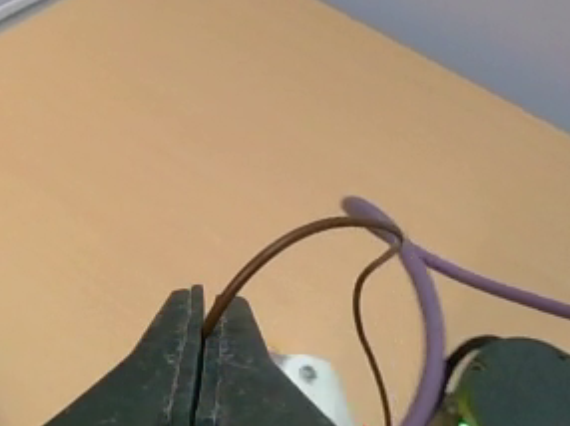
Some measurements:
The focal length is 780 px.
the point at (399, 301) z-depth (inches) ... 23.7
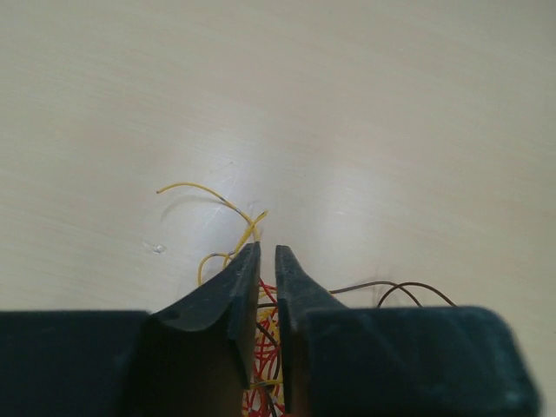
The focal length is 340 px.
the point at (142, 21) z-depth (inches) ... 9.8
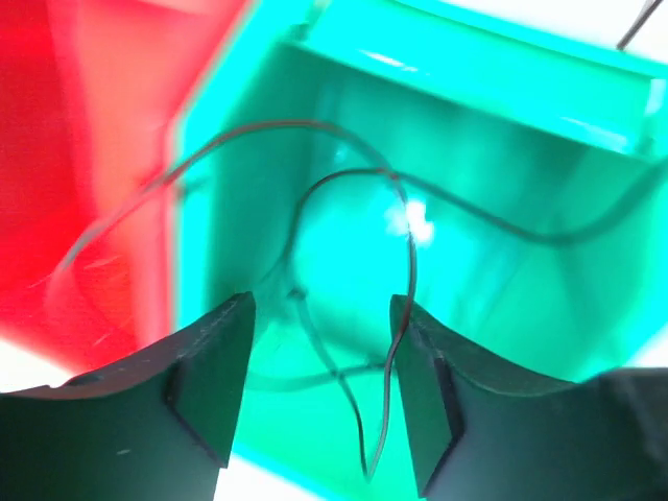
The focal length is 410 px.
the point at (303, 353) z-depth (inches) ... 8.7
